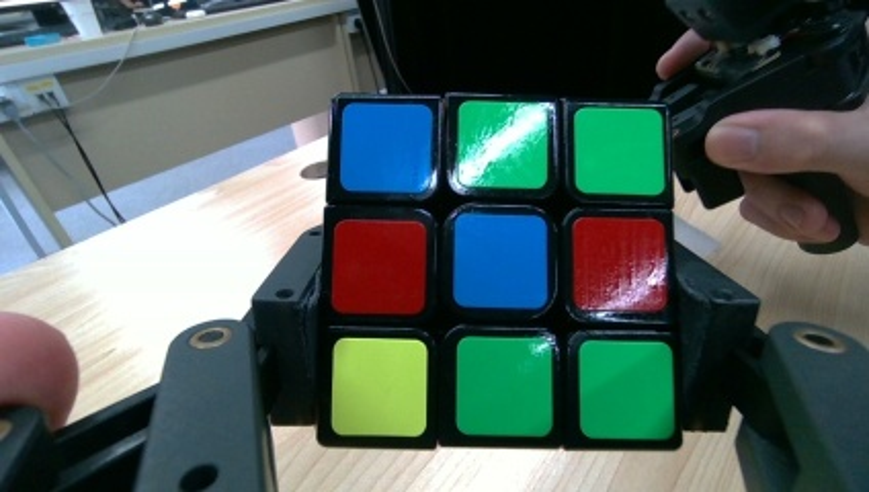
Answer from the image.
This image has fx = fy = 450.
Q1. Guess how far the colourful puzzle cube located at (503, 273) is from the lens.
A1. It's 7.7 centimetres away.

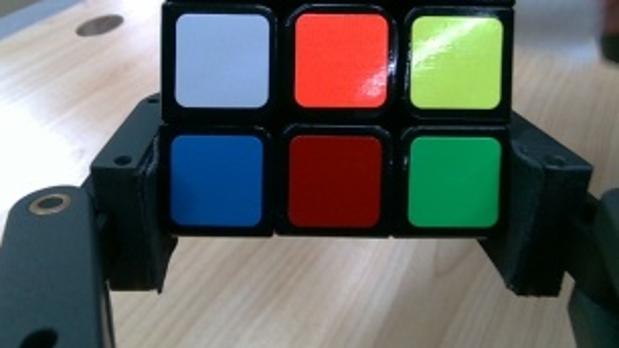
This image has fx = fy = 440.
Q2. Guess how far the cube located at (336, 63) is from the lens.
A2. It's 7.3 centimetres away.

